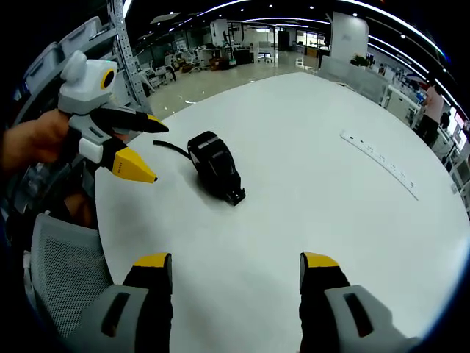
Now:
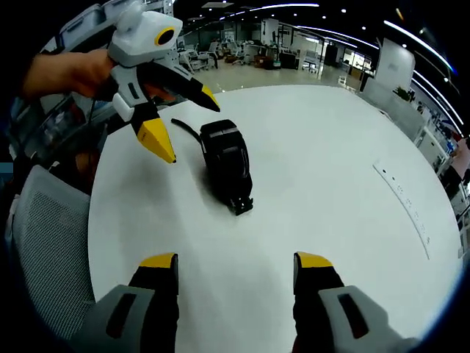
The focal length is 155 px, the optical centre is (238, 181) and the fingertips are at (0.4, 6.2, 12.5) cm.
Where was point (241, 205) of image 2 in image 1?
[236, 196]
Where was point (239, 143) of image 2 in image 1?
[223, 148]
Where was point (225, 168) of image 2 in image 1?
[216, 170]
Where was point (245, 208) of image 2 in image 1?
[240, 198]
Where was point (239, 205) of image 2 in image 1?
[235, 197]
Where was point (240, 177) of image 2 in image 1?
[229, 174]
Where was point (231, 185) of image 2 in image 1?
[223, 183]
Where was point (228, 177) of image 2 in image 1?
[220, 177]
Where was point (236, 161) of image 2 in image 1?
[224, 162]
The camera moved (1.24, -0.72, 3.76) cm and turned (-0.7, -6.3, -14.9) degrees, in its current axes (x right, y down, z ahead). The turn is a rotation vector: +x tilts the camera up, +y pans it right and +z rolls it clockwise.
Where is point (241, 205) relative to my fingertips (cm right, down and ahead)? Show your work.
Match in image 1: (236, 196)
Lens distortion: too large to triangulate
Estimated depth: about 18.8 cm
Right of the camera = (x - centre x) * depth / focal length = (241 - 238) * 18.8 / 155 = 0.4 cm
Down from the camera = (y - centre y) * depth / focal length = (205 - 181) * 18.8 / 155 = 2.9 cm
From the fingertips = (right, down, depth) - fingertips = (0.4, 2.9, 18.8) - (0.4, 6.2, 12.5) = (0.0, -3.3, 6.3) cm
Would closing now pinch that exact spot? no
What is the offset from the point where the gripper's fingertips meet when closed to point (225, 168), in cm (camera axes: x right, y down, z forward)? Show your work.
Match in image 1: (216, 170)
Lens distortion: small
Corrected for the turn = (216, 170) rotated by (0.7, 6.3, 14.9) degrees = (237, 165)
Disparity in x = 237 - 225 = 12 px
Pixels from centre = 237 - 238 = -1 px
Depth = (focal length * move right - pixels from centre * move ahead) / disparity = (155 * 1.24 - (-1) * 3.76) / 12 = (192.2 - (-3.76)) / 12 = 195.96 / 12 = 16.3 cm
Right of the camera = (x - centre x) * depth / focal length = (225 - 238) * 16.3 / 155 = -1.4 cm
Down from the camera = (y - centre y) * depth / focal length = (168 - 181) * 16.3 / 155 = -1.4 cm
From the fingertips = (right, down, depth) - fingertips = (-1.4, -1.4, 16.3) - (0.4, 6.2, 12.5) = (-1.8, -7.6, 3.8) cm
Would closing now pinch that exact spot? no
